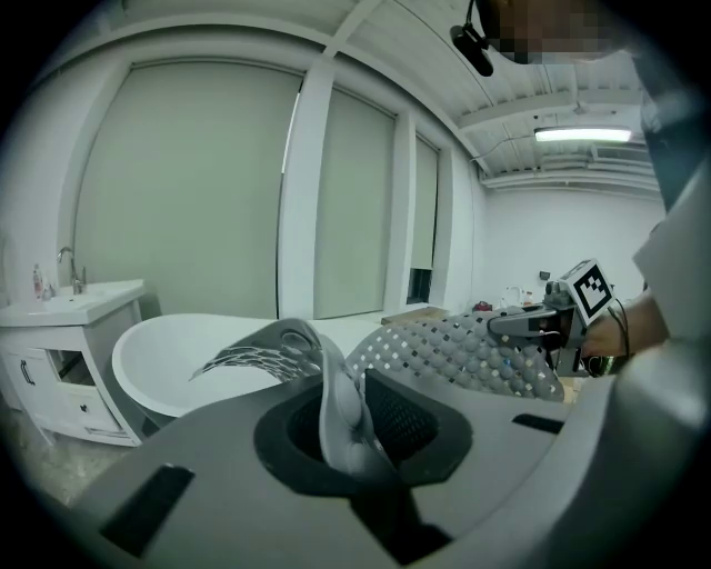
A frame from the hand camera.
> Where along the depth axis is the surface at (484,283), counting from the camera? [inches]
102 inches
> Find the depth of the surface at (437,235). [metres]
2.00 metres
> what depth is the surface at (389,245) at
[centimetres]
157 centimetres
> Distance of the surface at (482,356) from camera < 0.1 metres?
no
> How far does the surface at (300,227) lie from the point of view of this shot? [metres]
0.97 metres
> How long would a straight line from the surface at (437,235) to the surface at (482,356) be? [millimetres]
2121 millimetres
